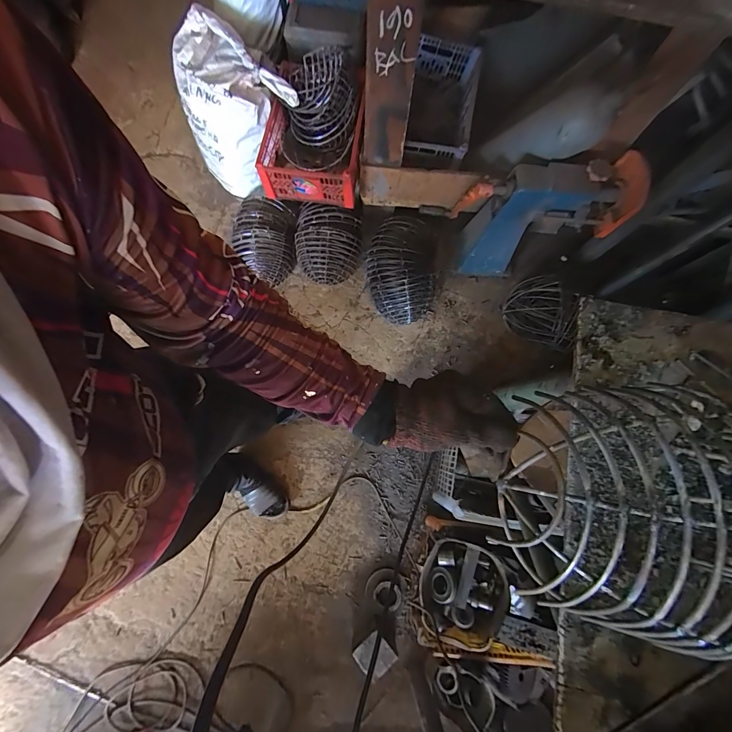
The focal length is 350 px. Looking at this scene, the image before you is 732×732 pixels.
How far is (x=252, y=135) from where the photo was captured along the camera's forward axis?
116.8 cm

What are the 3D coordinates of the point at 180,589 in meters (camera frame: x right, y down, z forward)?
(-0.587, 0.709, 1.116)

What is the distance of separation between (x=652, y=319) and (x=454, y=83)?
1.363 metres

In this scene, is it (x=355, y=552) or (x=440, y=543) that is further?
(x=355, y=552)

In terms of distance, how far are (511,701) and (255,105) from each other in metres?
1.934

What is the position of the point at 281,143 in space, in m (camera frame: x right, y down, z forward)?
(-0.287, -0.754, 1.195)

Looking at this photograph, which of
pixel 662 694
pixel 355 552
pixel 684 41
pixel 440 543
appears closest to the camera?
pixel 662 694

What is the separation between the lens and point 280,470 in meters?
1.208

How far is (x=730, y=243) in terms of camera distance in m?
1.088

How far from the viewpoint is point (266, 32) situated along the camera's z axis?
1.153m

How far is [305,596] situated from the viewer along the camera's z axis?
112.2 cm

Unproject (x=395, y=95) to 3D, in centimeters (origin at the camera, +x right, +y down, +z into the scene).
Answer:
(7.8, -70.3, 91.5)

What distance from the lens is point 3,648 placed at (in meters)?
0.188

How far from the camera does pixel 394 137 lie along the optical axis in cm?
103.4

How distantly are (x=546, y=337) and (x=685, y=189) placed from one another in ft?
1.715

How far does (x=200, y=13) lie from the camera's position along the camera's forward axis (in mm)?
1070

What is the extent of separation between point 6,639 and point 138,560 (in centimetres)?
13.0

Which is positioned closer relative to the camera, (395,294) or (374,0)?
(374,0)

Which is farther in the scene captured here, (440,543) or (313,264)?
(313,264)

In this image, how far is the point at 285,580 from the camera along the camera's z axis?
1.131 m

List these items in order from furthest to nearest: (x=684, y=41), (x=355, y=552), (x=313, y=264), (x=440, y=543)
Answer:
(x=313, y=264) → (x=355, y=552) → (x=440, y=543) → (x=684, y=41)

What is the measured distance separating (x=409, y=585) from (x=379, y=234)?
1184mm

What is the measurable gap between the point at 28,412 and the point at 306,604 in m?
1.203
